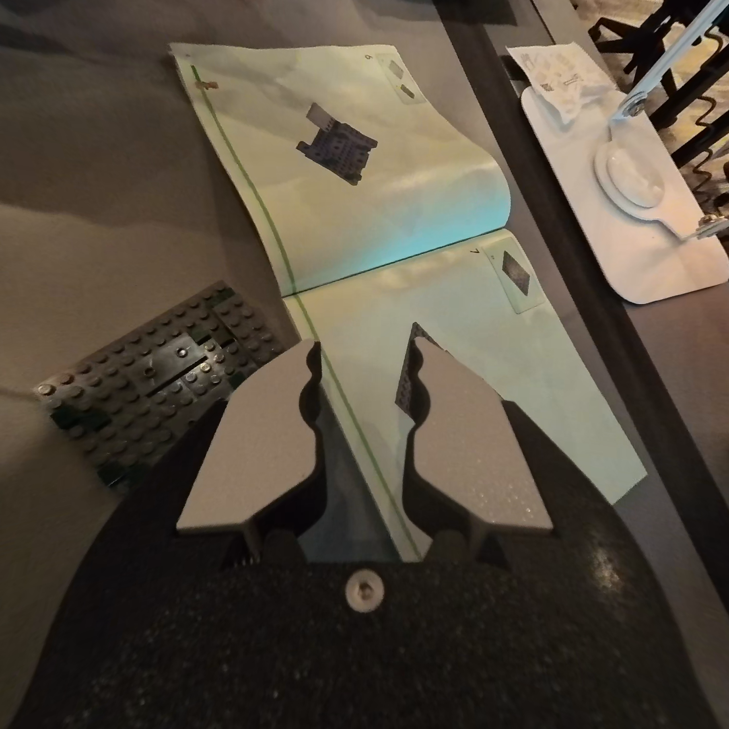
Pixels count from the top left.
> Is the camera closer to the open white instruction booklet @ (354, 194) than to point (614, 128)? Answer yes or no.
Yes.
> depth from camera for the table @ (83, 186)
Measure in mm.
175 mm.
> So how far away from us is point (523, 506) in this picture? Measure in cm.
Close to 6.6 cm.
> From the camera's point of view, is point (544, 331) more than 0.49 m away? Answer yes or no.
No.
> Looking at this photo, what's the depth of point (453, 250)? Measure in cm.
22.5 cm.
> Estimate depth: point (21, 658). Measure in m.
Maybe 0.122 m.
